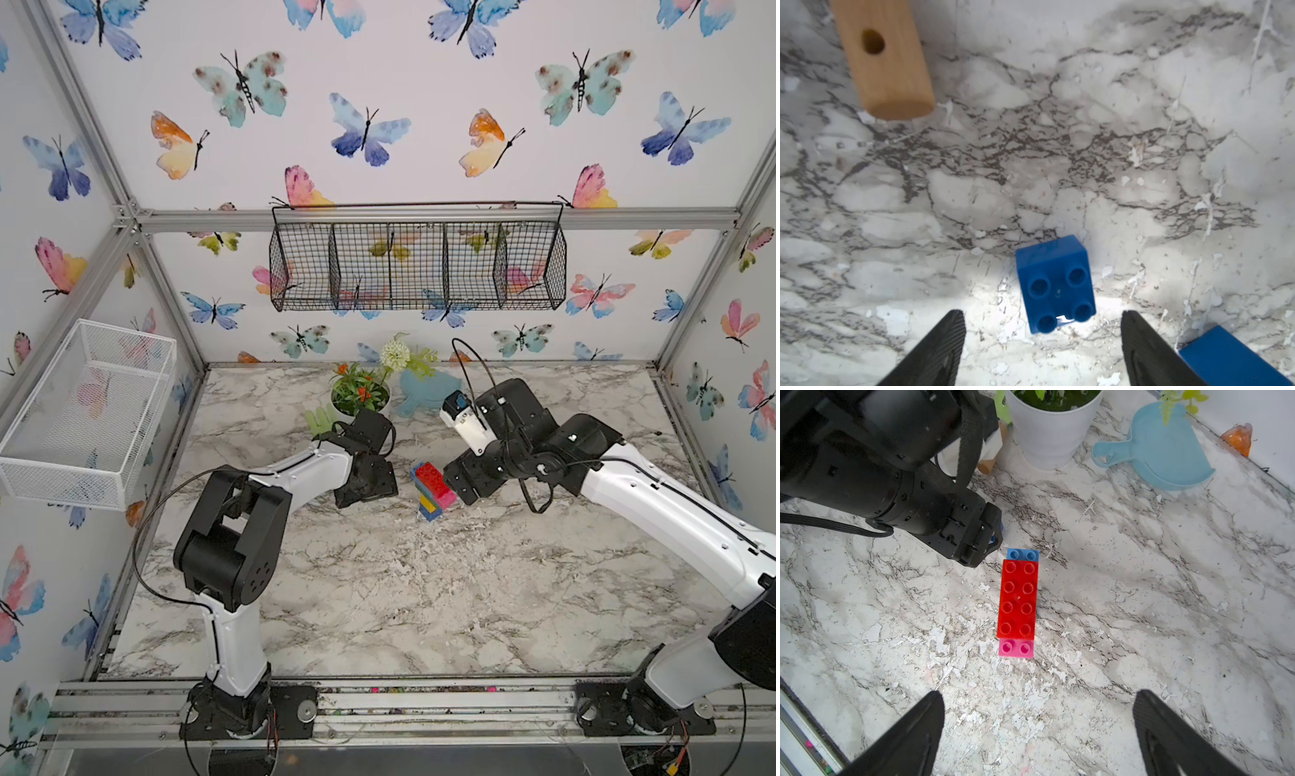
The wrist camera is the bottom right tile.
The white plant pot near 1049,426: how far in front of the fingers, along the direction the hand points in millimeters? roughly 239mm
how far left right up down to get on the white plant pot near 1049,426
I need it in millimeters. right by 16mm, then up by 126mm
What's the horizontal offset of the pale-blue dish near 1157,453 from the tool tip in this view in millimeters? right by 198mm
